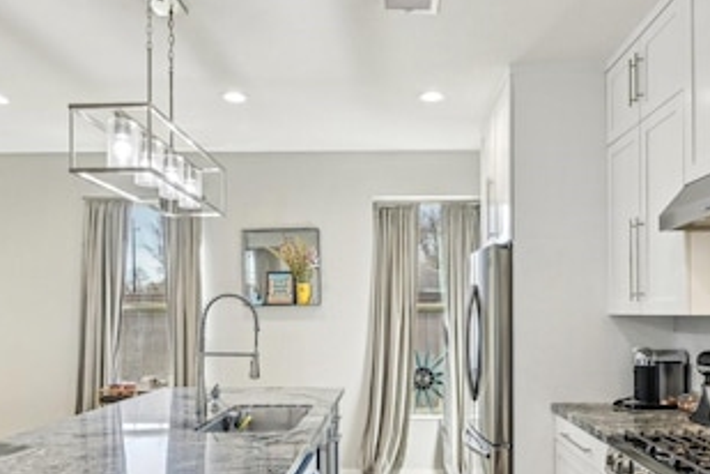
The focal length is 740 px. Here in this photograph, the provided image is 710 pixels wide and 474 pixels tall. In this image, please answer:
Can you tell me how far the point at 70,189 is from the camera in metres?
5.86

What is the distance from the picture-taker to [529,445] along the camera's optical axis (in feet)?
11.7

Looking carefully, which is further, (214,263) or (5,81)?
(214,263)

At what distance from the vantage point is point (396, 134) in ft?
17.2

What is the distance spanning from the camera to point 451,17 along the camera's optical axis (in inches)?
125

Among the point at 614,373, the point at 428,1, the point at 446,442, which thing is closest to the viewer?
the point at 428,1

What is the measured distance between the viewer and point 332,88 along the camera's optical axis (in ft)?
13.8

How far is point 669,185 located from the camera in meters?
2.85

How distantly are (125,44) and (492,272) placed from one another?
6.67 ft

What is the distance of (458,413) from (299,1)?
338 cm

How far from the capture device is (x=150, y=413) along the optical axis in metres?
3.23

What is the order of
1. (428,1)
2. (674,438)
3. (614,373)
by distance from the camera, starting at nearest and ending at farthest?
(674,438) → (428,1) → (614,373)

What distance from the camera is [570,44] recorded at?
3493 mm

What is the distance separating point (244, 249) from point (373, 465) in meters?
1.90

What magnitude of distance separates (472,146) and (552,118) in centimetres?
183

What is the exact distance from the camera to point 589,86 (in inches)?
147

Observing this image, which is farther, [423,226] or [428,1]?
[423,226]

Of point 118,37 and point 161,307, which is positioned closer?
point 118,37

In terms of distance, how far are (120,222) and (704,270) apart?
169 inches

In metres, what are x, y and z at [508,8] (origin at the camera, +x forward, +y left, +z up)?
(3.07, -0.62, 0.91)

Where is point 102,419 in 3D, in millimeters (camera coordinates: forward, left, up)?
(2996, 1025, -747)

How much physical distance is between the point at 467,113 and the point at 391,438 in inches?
94.4

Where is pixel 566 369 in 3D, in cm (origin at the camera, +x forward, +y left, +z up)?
(359, -105, -66)
